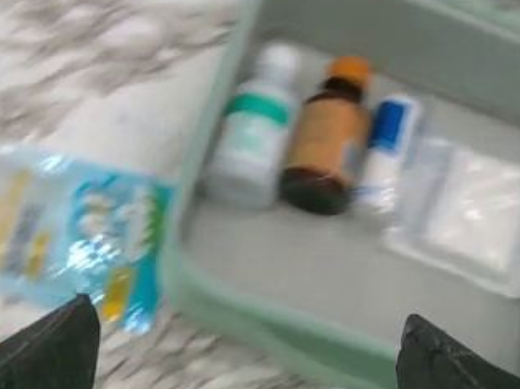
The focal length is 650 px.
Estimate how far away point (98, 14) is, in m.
0.442
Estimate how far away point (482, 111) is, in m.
0.470
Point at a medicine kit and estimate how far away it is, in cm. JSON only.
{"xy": [484, 9], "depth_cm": 40.1}
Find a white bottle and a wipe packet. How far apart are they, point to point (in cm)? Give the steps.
White bottle: at (240, 176), depth ≈ 37.2 cm
Wipe packet: at (14, 220), depth ≈ 38.5 cm
Gap across the image ≈ 13.8 cm
Depth gap = 38.5 − 37.2 = 1.3 cm
Straight-line distance = √(gap across the image² + depth gap²) = √(13.8² + 1.3²) = 13.9 cm
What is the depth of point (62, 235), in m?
0.389
